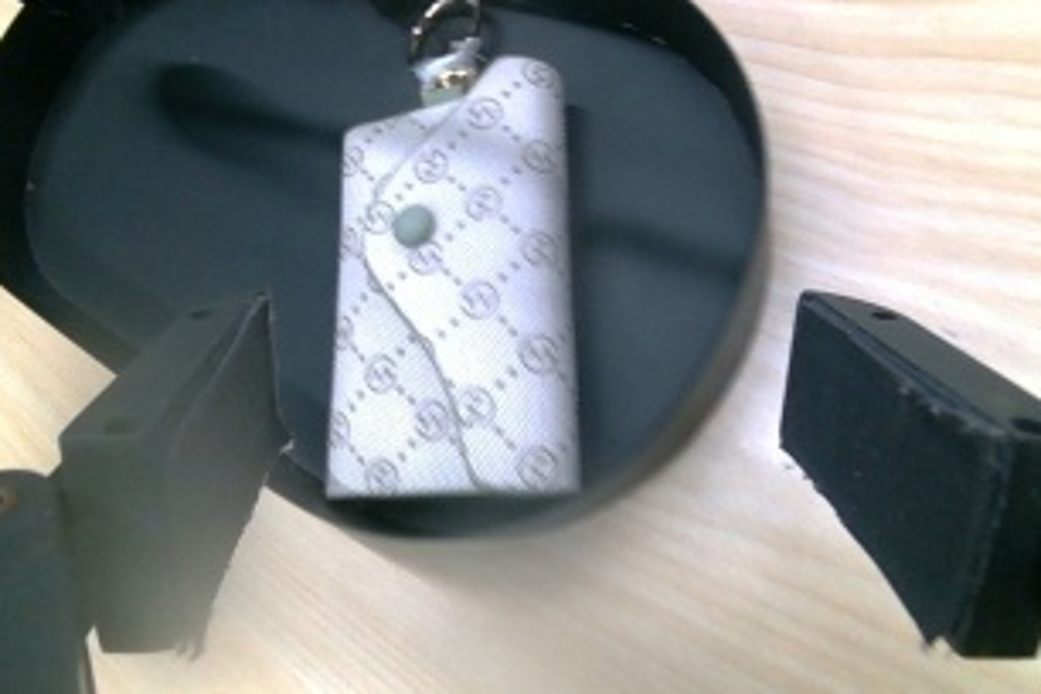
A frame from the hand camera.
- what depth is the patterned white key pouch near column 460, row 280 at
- 16.9 cm.
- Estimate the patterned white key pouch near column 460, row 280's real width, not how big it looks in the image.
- 5.7 cm.
